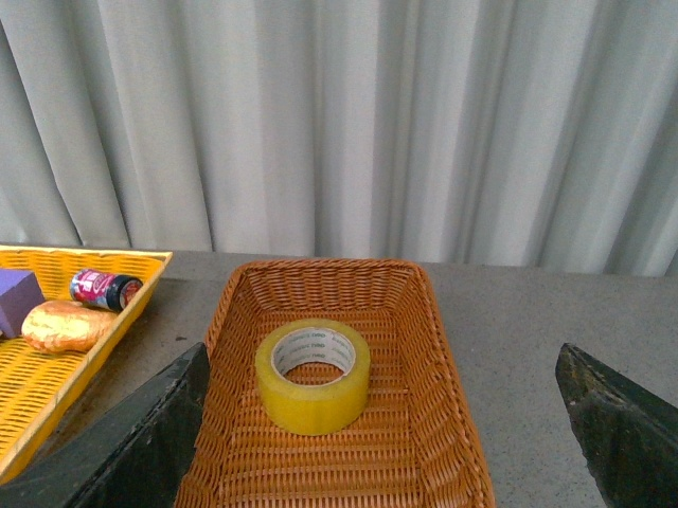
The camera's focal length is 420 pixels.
sideways alignment to the tape at (313, 375): left by 4cm
the basket at (445, 350) distance (gripper tips): 32cm
the tape at (313, 375) vertical offset from gripper line, end-effector frame: down by 27cm
the tape at (313, 375) z-depth: 46cm
